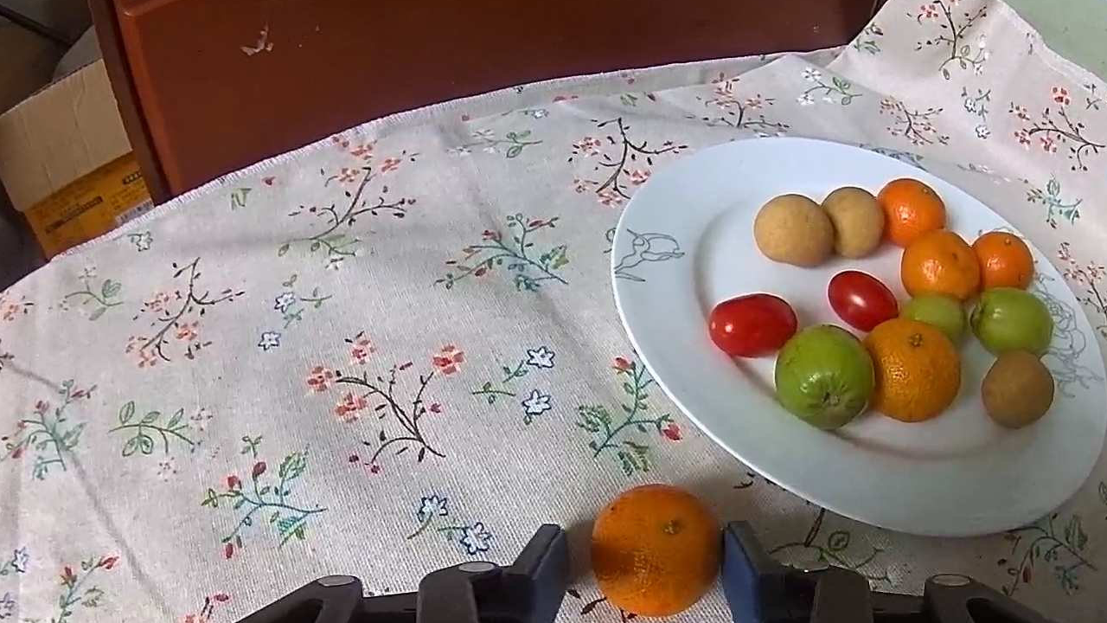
What's the distance from my viewpoint to the white plate, in centimetres? Just the number.
17.8
Can the hand, opened 3 cm, get around the red cherry tomato at 751,323? True or false?
true
